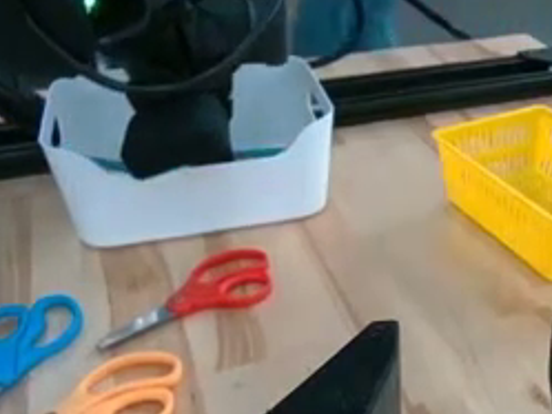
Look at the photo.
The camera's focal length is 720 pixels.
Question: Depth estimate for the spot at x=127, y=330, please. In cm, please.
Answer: Roughly 45.2 cm

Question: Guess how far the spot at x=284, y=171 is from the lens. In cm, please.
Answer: Roughly 52.4 cm

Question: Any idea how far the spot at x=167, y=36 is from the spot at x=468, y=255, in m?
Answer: Roughly 0.244 m

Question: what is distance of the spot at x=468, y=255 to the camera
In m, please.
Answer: Roughly 0.496 m

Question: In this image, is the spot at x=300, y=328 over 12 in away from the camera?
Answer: Yep

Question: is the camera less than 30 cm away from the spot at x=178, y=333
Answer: Nope

